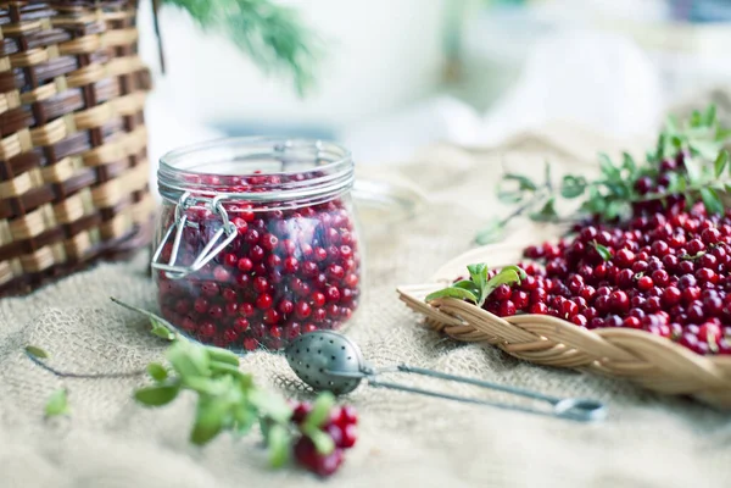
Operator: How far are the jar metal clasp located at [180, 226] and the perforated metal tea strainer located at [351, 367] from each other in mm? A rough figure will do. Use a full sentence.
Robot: The perforated metal tea strainer located at [351, 367] lies at a distance from the jar metal clasp located at [180, 226] of about 108 mm.
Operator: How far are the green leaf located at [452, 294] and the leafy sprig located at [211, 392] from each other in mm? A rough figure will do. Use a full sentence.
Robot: The leafy sprig located at [211, 392] lies at a distance from the green leaf located at [452, 294] of about 144 mm.
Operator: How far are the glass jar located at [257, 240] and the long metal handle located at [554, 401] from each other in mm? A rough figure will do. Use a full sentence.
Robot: The long metal handle located at [554, 401] lies at a distance from the glass jar located at [257, 240] of about 163 mm.
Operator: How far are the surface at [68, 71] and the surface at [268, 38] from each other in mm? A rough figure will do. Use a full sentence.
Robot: The surface at [268, 38] lies at a distance from the surface at [68, 71] of about 156 mm.
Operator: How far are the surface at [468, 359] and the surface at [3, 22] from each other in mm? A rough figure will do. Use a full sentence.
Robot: The surface at [3, 22] lies at a distance from the surface at [468, 359] of about 284 mm.
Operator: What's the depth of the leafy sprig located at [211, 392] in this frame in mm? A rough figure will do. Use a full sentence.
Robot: The leafy sprig located at [211, 392] is at a depth of 455 mm.
